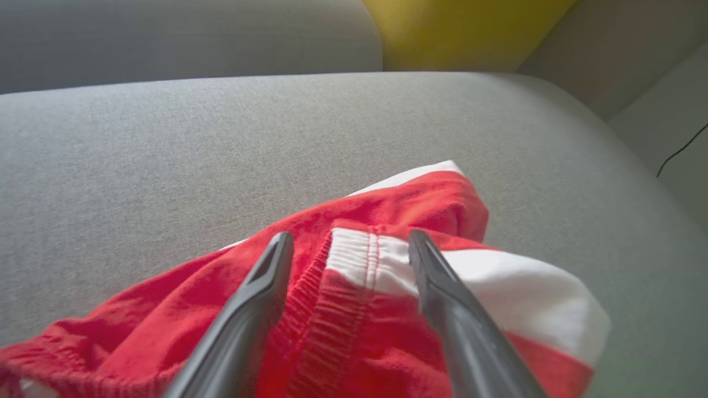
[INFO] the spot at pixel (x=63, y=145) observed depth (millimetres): 176
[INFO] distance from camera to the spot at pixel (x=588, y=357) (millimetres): 95
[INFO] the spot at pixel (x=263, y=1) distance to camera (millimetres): 384
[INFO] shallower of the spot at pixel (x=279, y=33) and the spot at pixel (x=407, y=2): spot at pixel (x=279, y=33)
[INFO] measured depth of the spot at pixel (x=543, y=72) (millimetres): 595
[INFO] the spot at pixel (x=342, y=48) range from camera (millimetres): 436
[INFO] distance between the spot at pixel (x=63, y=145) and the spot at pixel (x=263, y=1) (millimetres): 321
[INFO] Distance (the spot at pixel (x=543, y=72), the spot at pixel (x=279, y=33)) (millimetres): 535
